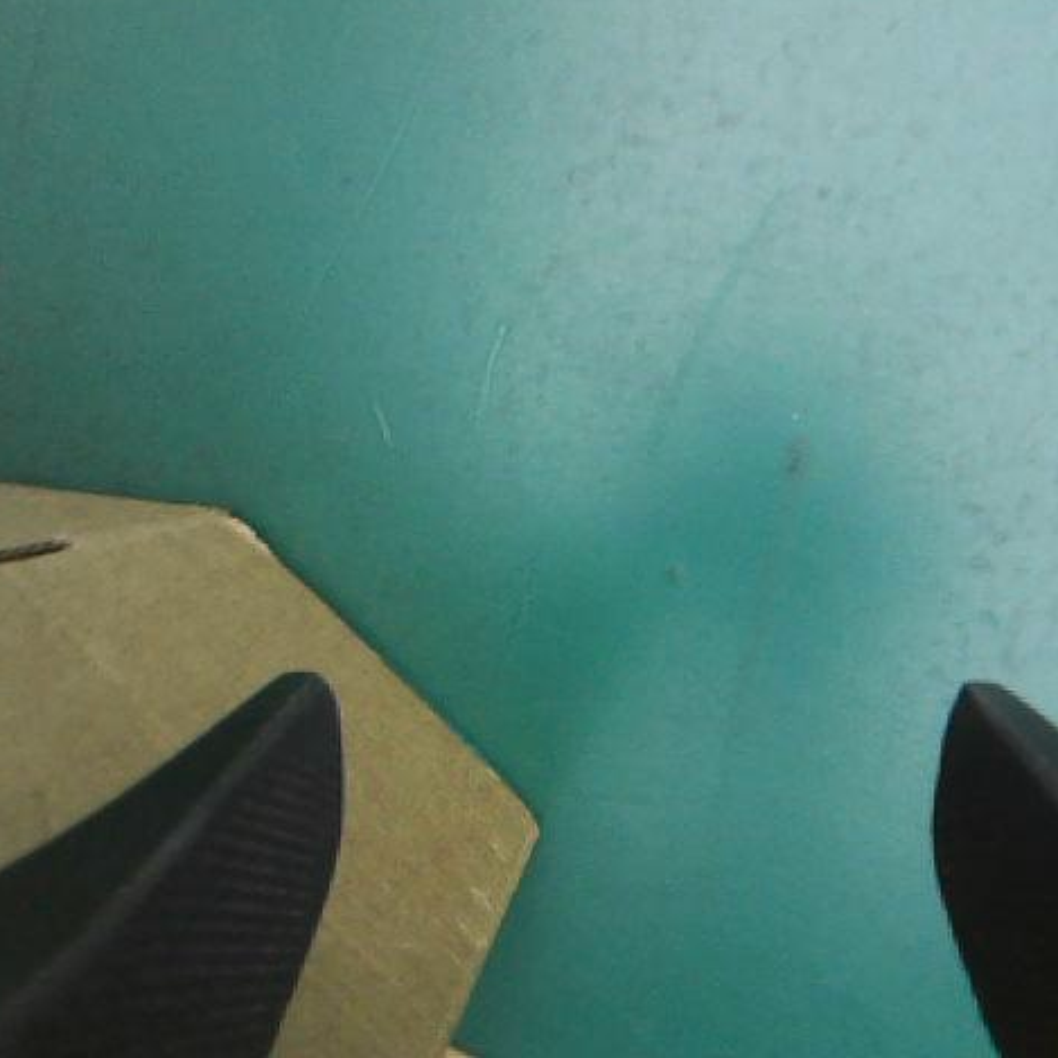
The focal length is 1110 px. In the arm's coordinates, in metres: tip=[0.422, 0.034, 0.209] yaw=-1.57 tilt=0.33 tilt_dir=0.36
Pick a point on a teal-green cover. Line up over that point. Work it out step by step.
Teal-green cover: pixel (856, 314)
Where the gripper would land: (699, 579)
Gap right in the image ≈ 0.032 m
Gap up in the image ≈ 0.059 m
Image right, in the arm's axes = (cos(yaw), sin(yaw)) = (cos(-1.57), sin(-1.57)) = (0.001, -1.000)
Image up, in the arm's axes = (-sin(yaw), cos(yaw)) = (1.000, 0.001)
Move = gap right * image right + gap up * image up = 0.032 * (0.001, -1.000) + 0.059 * (1.000, 0.001) = (0.059, -0.032) m
New position = tip + move = (0.422, 0.034) + (0.059, -0.032) = (0.481, 0.002) m
Length of the move = sqrt(0.059^2 + (-0.032)^2) = 0.067 m
Lined up before the move (within 0.02 m)? 0.067 >= 0.02, so no
